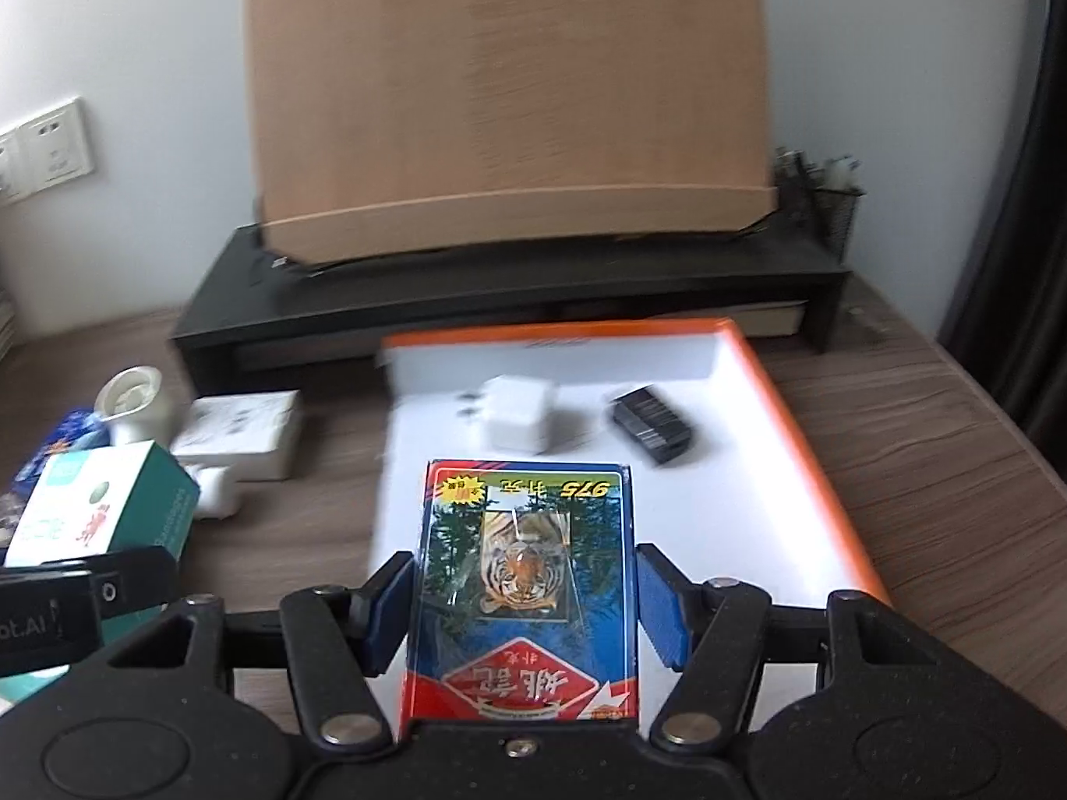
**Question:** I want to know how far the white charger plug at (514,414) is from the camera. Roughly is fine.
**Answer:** 33 cm

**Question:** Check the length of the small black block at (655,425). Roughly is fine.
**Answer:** 5 cm

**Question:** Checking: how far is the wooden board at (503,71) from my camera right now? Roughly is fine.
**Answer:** 35 cm

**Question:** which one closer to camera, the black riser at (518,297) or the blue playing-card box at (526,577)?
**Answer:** The blue playing-card box

